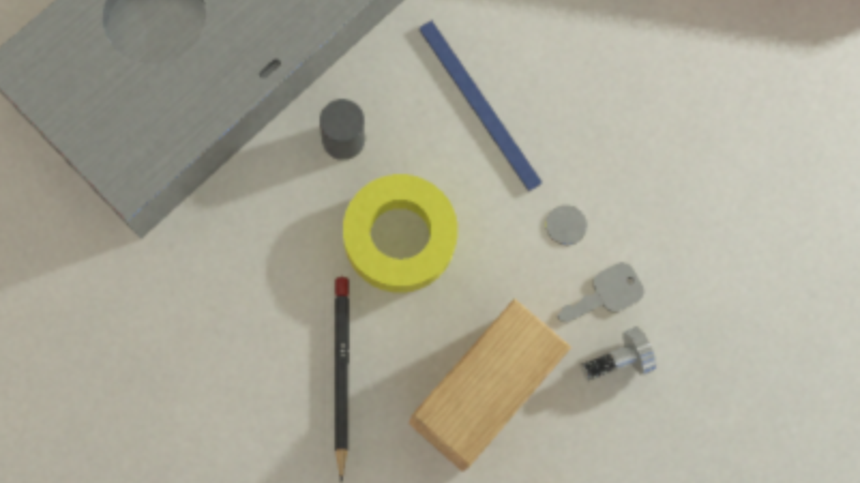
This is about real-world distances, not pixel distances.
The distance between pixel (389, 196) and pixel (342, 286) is 5 cm.
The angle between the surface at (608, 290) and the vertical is 88°.
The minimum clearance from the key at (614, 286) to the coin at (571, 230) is 2 cm.
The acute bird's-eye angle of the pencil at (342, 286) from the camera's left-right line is 89°.
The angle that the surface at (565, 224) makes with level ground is 0°.
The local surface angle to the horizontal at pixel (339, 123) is 0°.
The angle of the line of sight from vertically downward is 14°.
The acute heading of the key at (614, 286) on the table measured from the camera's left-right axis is 27°.
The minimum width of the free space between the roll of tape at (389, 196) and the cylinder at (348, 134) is 2 cm.
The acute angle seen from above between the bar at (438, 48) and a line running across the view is 58°.
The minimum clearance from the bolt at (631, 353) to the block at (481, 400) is 1 cm.
